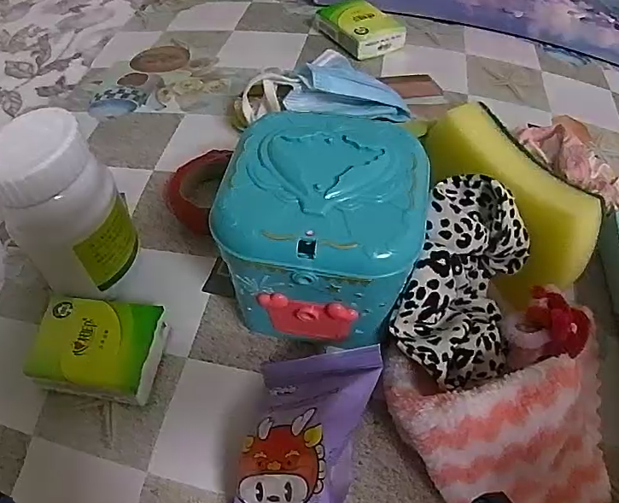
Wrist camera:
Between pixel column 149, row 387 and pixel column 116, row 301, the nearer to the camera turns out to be pixel column 149, row 387.
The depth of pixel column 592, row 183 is 11.4 in.
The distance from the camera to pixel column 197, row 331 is 10.2 in.
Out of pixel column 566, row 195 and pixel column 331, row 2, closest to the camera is pixel column 566, row 195.
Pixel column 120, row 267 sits 10.2 in from the camera.
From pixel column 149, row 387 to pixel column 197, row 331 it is 1.6 in.
